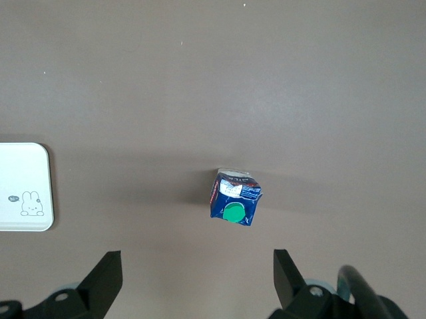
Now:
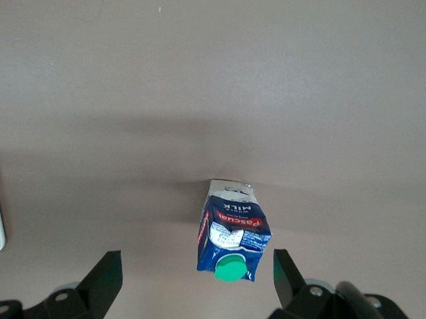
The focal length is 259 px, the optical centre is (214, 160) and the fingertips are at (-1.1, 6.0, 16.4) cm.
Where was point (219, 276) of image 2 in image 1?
[226, 217]
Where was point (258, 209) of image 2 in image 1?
[253, 180]
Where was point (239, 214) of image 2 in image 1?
[239, 181]
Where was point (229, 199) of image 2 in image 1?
[232, 175]
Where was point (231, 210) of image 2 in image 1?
[234, 180]
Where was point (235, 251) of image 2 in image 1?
[237, 199]
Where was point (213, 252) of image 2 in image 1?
[222, 200]
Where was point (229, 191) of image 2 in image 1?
[232, 171]
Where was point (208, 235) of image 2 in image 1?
[219, 190]
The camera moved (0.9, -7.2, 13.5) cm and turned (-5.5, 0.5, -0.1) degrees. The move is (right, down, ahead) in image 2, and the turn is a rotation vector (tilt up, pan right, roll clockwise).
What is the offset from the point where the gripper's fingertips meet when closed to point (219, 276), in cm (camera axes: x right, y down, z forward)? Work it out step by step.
Same point in image 1: (226, 217)
Lens distortion: small
With the camera's turn undone = (226, 217) rotated by (5.5, -0.5, 0.1) degrees = (223, 191)
Parallax in y = 191 − 276 = -85 px
Pixels from centre = 191 − 160 = 31 px
Depth = (focal length × move down − pixels from centre × move ahead) ÷ parallax = (259 × (-7.2) − 31 × 13.5) ÷ (-85) = (-1864.8 − 418.5) ÷ (-85) = -2283.3 ÷ (-85) = 26.9 cm
Right of the camera ≈ 0.6 cm
Down from the camera ≈ 12.2 cm
From the fingertips = (right, down, depth) − fingertips = (0.6, 12.2, 26.9) − (-1.1, 6.0, 16.4) = (1.7, 6.2, 10.5) cm
Between the fingers? no
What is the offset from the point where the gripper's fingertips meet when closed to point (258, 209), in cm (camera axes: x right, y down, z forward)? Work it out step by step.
Same point in image 1: (253, 180)
Lens distortion: small
With the camera's turn undone = (253, 180) rotated by (5.5, -0.5, 0.1) degrees = (251, 155)
Parallax in y = 155 − 209 = -54 px
Pixels from centre = 155 − 160 = -5 px
Depth = (focal length × move down − pixels from centre × move ahead) ÷ parallax = (259 × (-7.2) − (-5) × 13.5) ÷ (-54) = (-1864.8 − (-67.5)) ÷ (-54) = -1797.3 ÷ (-54) = 33.3 cm
Right of the camera = (x − centre x) × depth ÷ focal length = (258 − 214) × 33.3 ÷ 259 = 5.7 cm
Down from the camera = (y − centre y) × depth ÷ focal length = (209 − 160) × 33.3 ÷ 259 = 6.3 cm
From the fingertips = (right, down, depth) − fingertips = (5.7, 6.3, 33.3) − (-1.1, 6.0, 16.4) = (6.8, 0.3, 16.9) cm
Between the fingers? no
